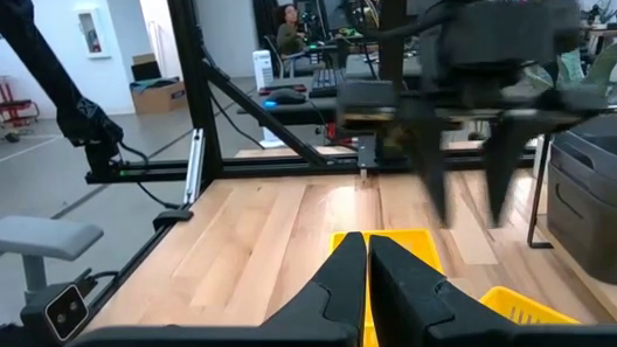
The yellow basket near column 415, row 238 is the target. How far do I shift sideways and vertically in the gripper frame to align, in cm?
9.6 right; 19.5 down
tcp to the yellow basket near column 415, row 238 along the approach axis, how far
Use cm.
35.3
